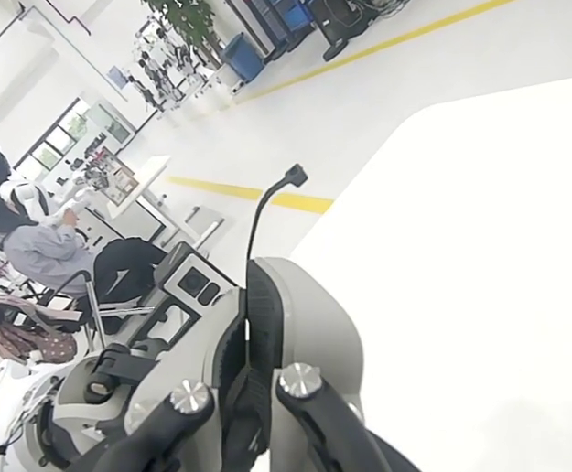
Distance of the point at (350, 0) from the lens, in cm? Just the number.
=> 379.7
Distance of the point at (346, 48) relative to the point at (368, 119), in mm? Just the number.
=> 1550
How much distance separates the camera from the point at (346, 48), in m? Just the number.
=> 3.833
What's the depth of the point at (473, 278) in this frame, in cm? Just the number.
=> 41.7
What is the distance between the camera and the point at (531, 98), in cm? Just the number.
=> 55.3
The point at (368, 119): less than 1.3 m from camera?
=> no
